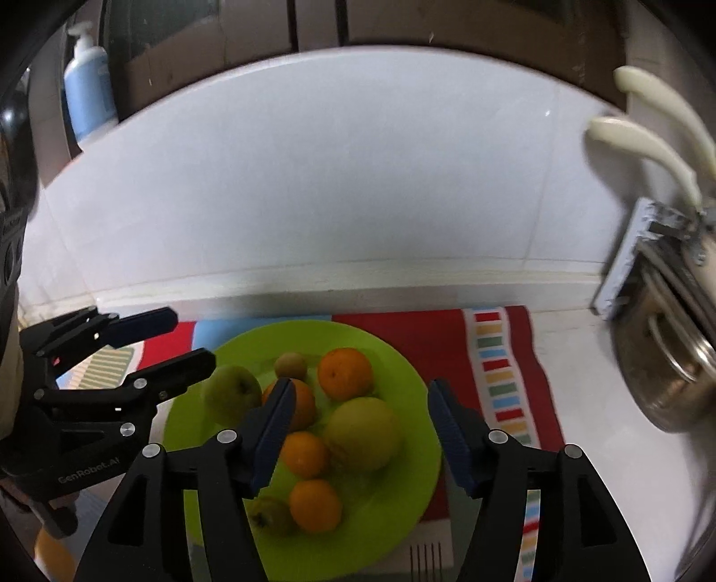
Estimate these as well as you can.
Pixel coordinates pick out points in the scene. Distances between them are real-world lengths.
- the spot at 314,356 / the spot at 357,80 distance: 225 mm
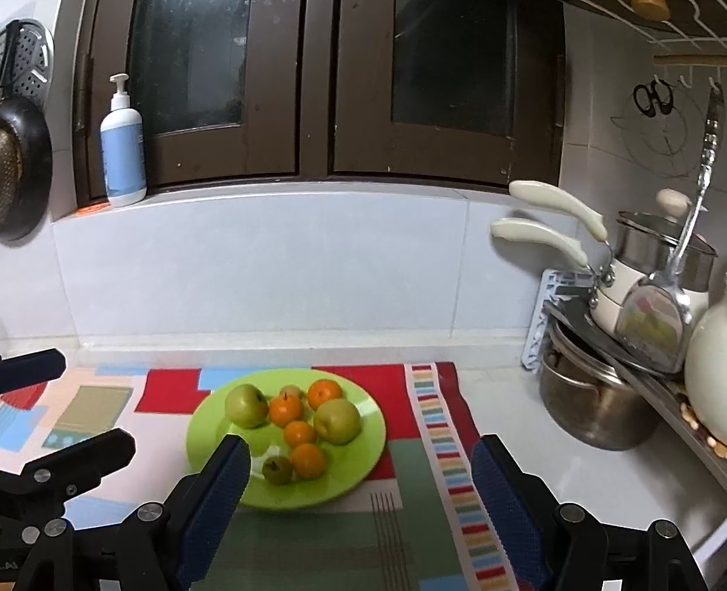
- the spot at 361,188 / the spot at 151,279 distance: 306 mm
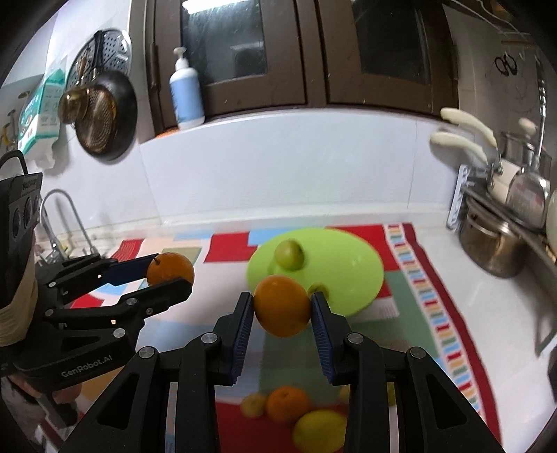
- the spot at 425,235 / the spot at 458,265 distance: 113 mm
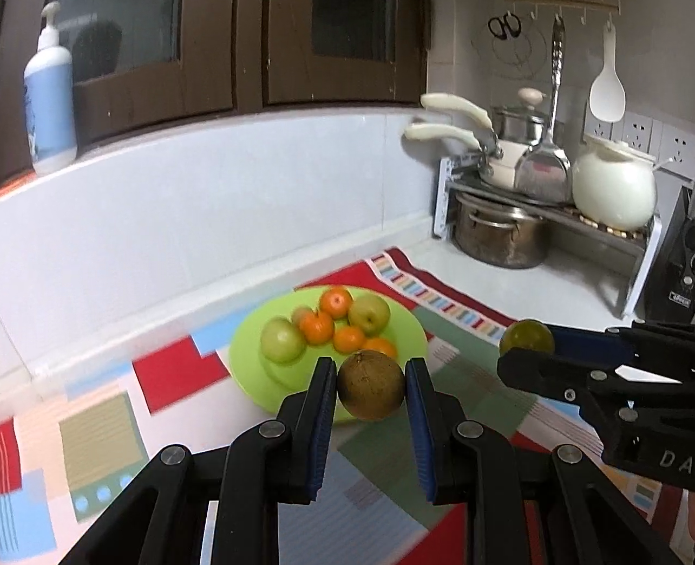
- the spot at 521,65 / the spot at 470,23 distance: 133 mm
